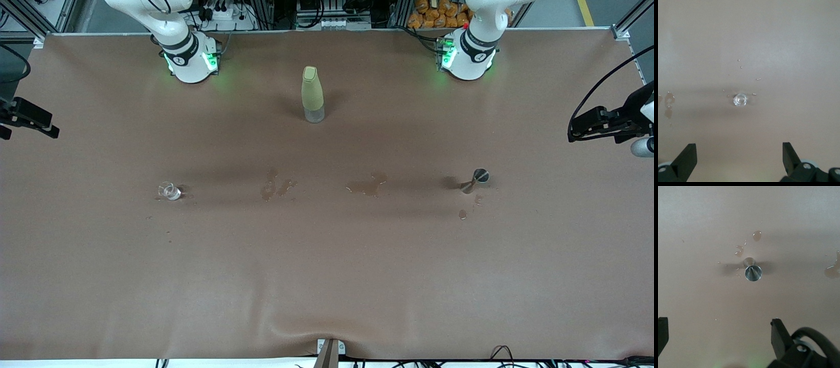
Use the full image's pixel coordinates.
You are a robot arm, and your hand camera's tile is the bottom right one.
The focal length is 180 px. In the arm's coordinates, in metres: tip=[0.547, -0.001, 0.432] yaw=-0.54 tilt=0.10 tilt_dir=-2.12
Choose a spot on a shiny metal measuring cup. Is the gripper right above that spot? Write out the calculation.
Shiny metal measuring cup: at (752, 272)
Spot straight below the gripper: (728, 254)
Offset right in the image ≈ 0.072 m
Offset up in the image ≈ -0.036 m
Image right, in the arm's axes = (cos(yaw), sin(yaw)) = (cos(-0.54), sin(-0.54)) = (0.858, -0.514)
Image up, in the arm's axes = (-sin(yaw), cos(yaw)) = (0.514, 0.858)
Move = offset right * image right + offset up * image up = 0.072 * (0.858, -0.514) + (-0.036) * (0.514, 0.858) = (0.043, -0.068) m
New position = tip + move = (0.547, -0.001) + (0.043, -0.068) = (0.590, -0.069) m
Distance to move = sqrt(0.043^2 + (-0.068)^2) = 0.080 m
Lined up (within 0.02 m)? 0.080 >= 0.02, so no
